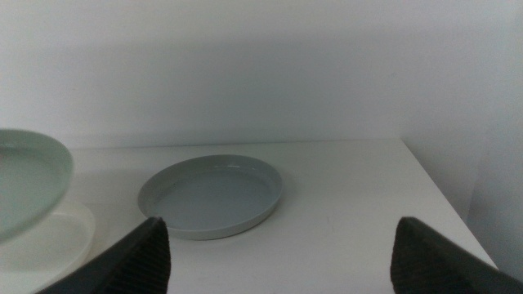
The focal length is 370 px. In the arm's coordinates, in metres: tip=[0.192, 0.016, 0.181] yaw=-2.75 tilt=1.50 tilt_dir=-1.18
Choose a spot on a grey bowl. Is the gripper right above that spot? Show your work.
Grey bowl: at (213, 196)
Spot straight below the gripper: below the picture
Offset right in the picture ≈ -0.076 m
Offset up in the picture ≈ 0.325 m
Picture right, in the arm's axes = (cos(yaw), sin(yaw)) = (cos(-2.75), sin(-2.75)) = (-0.924, -0.382)
Picture up, in the arm's axes = (-sin(yaw), cos(yaw)) = (0.382, -0.924)
Move = offset right × picture right + offset up × picture up = -0.076 × (-0.924, -0.382) + 0.325 × (0.382, -0.924) = (0.194, -0.271) m
Target = tip + move = (0.192, 0.016) + (0.194, -0.271) = (0.386, -0.255) m
Length of the move = √(0.194² + (-0.271)²) = 0.333 m
Lined up (within 0.02 m)? 0.333 ≥ 0.02, so no
